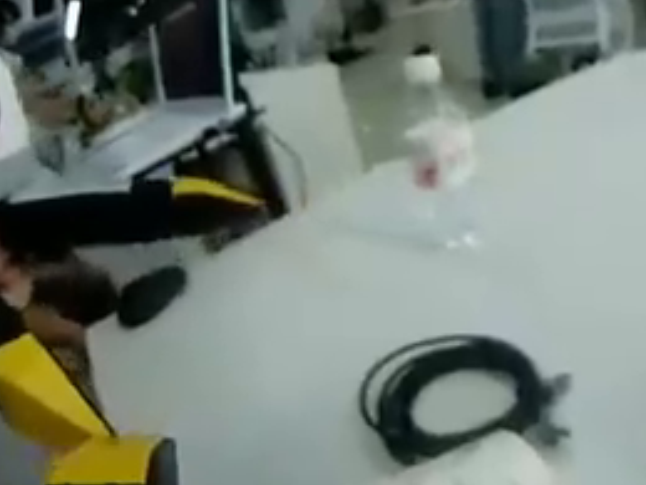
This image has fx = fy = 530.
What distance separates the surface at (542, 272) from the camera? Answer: About 39.6 cm from the camera.
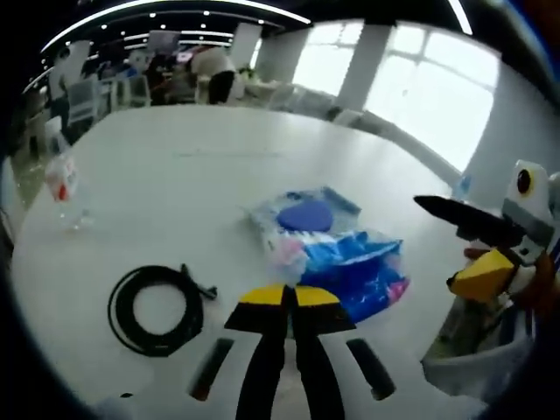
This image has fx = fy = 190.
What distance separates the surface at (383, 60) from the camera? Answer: About 186.7 cm from the camera.
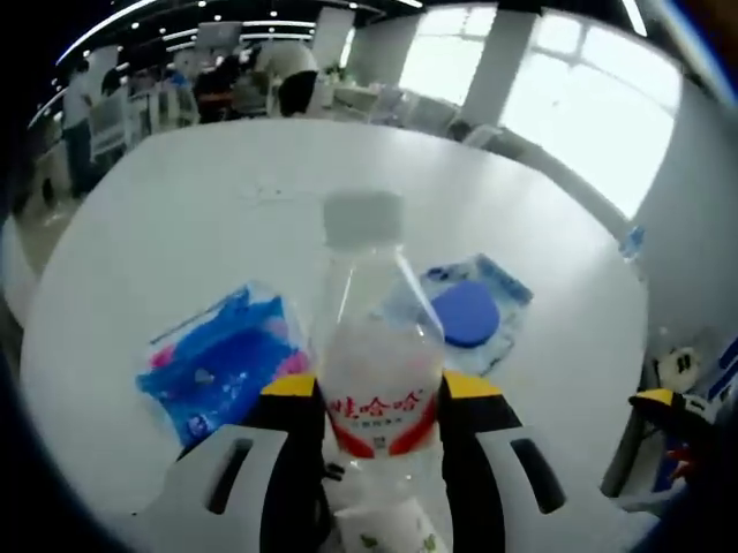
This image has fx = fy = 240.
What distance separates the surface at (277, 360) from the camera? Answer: About 16.1 cm from the camera.
